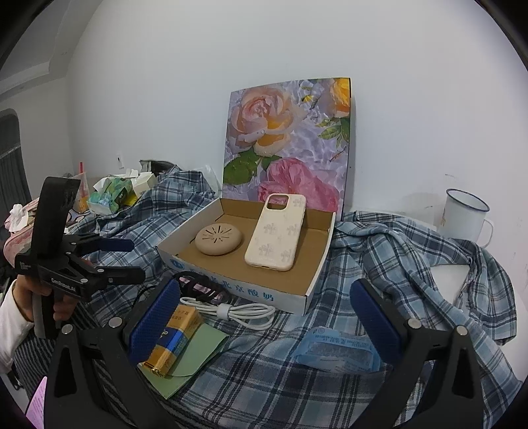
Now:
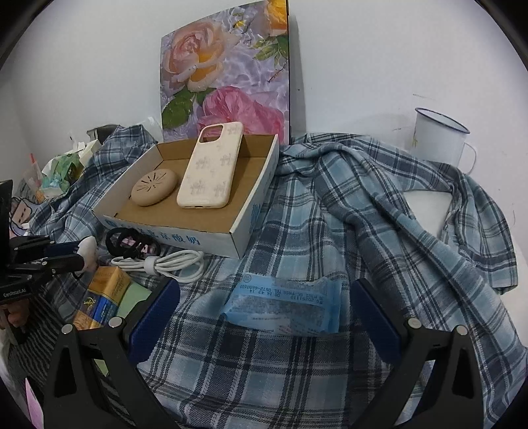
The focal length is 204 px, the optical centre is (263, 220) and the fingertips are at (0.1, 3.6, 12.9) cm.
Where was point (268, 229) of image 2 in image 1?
[327, 294]
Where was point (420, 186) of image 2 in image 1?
[444, 262]
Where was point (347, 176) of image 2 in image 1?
[390, 255]
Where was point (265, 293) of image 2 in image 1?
[334, 341]
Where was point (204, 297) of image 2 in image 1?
[275, 343]
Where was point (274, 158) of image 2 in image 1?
[331, 234]
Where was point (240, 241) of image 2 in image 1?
[308, 302]
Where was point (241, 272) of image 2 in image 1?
[307, 326]
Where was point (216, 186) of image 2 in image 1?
[283, 252]
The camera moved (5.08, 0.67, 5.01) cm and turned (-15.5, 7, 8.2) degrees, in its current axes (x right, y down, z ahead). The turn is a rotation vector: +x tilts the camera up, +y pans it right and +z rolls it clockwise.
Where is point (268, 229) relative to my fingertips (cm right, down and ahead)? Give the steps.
Match in image 1: (327, 294)
Lens distortion: too large to triangulate
Estimated depth ~ 19.8 cm
Right of the camera = (x - centre x) * depth / focal length = (268 - 263) * 19.8 / 204 = 0.5 cm
Down from the camera = (y - centre y) * depth / focal length = (229 - 220) * 19.8 / 204 = 0.9 cm
From the fingertips = (right, down, depth) - fingertips = (0.5, 0.9, 19.8) - (0.1, 3.6, 12.9) = (0.4, -2.7, 6.9) cm
Between the fingers? no
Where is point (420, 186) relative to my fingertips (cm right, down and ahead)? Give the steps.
Match in image 1: (444, 262)
Lens distortion: too large to triangulate
Estimated depth ~ 21.7 cm
Right of the camera ~ 21.9 cm
Down from the camera ~ -4.7 cm
From the fingertips = (right, down, depth) - fingertips = (21.9, -4.7, 21.7) - (0.1, 3.6, 12.9) = (21.8, -8.3, 8.8) cm
Between the fingers? no
